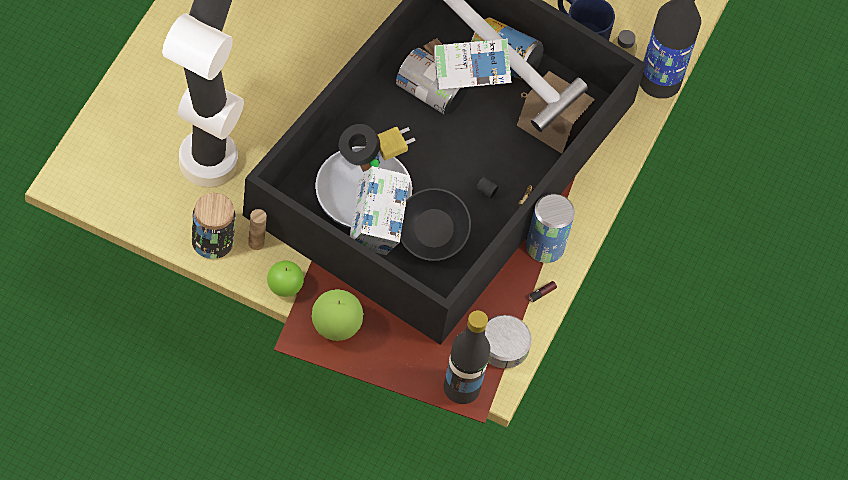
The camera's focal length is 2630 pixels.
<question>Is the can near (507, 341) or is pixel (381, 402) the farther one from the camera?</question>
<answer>Pixel (381, 402)</answer>
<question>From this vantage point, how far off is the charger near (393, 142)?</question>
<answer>4.38 meters</answer>
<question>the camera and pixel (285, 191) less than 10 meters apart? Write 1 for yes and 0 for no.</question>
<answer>1</answer>
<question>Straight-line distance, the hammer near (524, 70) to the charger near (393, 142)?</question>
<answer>0.25 meters</answer>
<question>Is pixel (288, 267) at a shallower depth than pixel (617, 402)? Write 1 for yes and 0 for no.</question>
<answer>1</answer>
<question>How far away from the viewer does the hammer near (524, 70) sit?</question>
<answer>4.41 meters</answer>
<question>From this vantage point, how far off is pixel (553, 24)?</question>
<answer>4.51 meters</answer>
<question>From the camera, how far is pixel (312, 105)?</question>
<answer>4.35 meters</answer>
